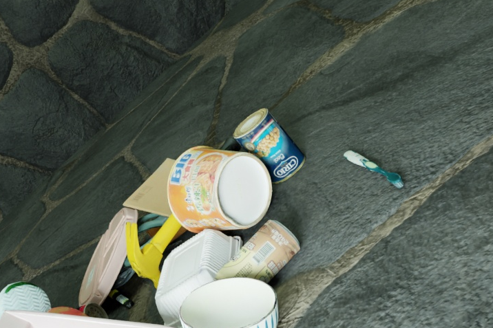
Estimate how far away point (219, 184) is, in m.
0.978
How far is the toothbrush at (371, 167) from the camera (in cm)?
88.4
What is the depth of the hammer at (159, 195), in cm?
108.4
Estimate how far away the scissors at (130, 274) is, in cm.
121.2
